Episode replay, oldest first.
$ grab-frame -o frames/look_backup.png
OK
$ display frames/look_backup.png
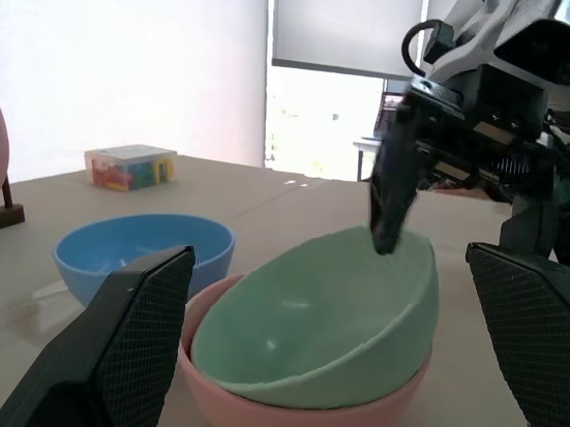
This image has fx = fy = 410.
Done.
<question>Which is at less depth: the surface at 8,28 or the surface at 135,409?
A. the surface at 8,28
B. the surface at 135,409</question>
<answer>B</answer>
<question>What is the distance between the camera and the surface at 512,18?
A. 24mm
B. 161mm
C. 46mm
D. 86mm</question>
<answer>B</answer>
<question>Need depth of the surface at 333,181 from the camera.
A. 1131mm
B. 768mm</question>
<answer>B</answer>
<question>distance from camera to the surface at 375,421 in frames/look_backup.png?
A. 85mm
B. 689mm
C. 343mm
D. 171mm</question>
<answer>D</answer>
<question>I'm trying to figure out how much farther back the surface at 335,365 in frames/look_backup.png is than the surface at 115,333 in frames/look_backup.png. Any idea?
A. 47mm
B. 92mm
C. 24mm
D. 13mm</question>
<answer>B</answer>
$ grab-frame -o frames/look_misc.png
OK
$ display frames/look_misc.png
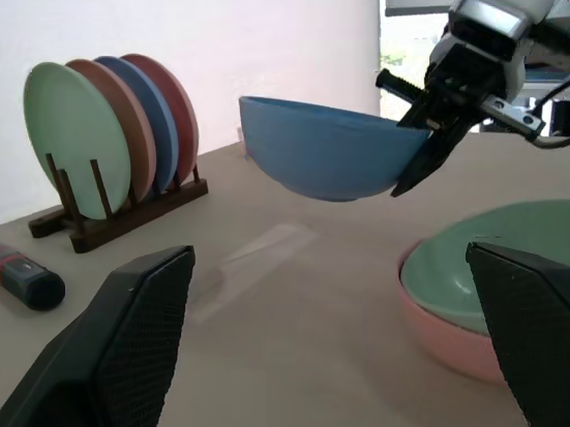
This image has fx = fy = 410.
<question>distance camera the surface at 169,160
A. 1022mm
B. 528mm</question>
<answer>B</answer>
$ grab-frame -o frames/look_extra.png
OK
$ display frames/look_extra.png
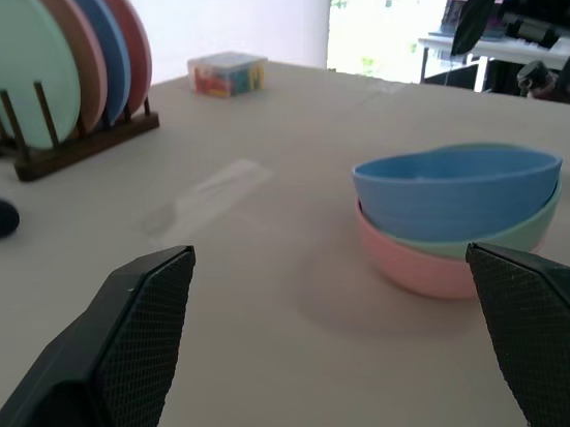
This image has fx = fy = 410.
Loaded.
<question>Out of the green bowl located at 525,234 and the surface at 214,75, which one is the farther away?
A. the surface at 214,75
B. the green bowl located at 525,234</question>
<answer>A</answer>
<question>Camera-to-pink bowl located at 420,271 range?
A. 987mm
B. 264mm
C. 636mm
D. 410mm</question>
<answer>B</answer>
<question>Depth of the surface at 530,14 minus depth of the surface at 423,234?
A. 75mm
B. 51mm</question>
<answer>A</answer>
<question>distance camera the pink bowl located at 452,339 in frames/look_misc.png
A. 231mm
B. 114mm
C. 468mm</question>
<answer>A</answer>
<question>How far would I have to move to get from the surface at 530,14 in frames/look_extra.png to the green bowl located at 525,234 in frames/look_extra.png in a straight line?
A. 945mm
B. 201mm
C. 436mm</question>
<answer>B</answer>
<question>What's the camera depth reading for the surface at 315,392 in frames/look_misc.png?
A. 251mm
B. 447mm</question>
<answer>A</answer>
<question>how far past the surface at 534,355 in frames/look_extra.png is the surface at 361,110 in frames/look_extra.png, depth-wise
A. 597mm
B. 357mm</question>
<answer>A</answer>
